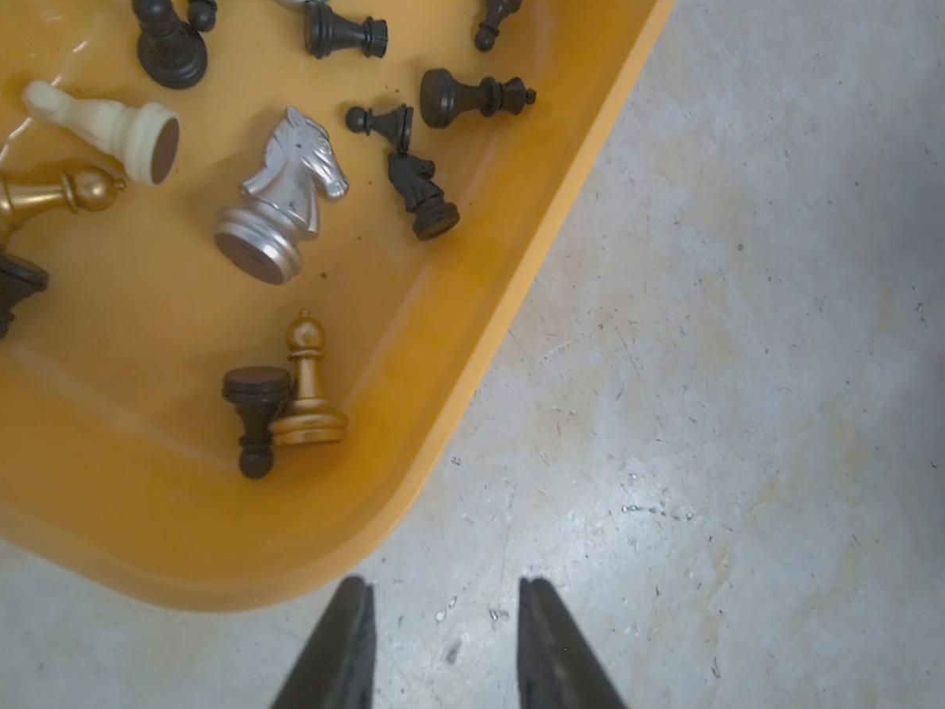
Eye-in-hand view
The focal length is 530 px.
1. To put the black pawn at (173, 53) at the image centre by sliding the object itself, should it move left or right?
right
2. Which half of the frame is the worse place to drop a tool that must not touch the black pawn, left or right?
left
